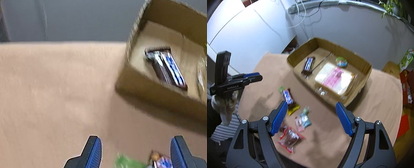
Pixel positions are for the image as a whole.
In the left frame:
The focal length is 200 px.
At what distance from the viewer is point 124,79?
0.757ft

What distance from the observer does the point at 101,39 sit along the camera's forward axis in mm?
855

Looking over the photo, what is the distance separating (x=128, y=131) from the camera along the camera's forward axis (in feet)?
0.773

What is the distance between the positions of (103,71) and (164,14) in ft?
0.491

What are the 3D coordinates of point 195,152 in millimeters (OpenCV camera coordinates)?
(120, 92, 231)

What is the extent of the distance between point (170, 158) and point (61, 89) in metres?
0.162

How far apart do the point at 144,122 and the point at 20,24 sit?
69.4cm

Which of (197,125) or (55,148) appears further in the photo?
(197,125)

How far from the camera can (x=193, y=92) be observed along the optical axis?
10.80 inches

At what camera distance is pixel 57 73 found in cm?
26.2

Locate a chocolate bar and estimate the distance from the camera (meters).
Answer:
(167, 67), 0.259 meters

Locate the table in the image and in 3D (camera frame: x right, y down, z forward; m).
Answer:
(10, 101), at (-0.119, 0.021, 0.232)

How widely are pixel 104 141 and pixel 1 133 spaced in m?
0.126

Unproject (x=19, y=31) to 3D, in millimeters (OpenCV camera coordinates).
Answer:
(-361, -218, 768)

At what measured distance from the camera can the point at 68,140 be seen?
0.721ft

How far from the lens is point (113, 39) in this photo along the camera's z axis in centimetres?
86.0

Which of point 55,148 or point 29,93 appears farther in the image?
point 29,93

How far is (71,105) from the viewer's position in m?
0.243

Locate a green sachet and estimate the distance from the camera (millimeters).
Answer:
(128, 165), 212 millimeters

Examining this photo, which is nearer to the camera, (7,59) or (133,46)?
(7,59)
